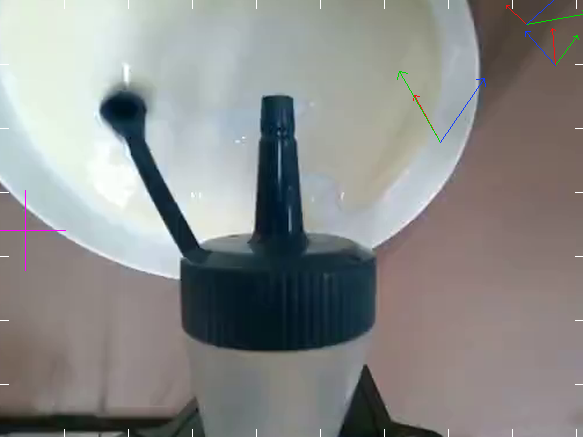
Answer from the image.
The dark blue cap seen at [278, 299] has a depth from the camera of 9.0 cm.
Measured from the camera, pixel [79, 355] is 33.2 cm away.
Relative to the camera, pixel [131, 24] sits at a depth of 15.5 cm.
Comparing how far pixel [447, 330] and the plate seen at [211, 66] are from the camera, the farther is pixel [447, 330].
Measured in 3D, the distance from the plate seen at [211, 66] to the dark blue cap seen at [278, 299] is 11.0 cm.
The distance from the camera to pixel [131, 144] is 18.8 cm.
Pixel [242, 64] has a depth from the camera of 16.9 cm.
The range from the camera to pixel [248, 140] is 19.5 cm.
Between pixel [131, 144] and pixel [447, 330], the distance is 27.3 cm.
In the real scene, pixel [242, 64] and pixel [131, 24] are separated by 3.9 cm, point to point.
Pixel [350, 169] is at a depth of 20.7 cm.
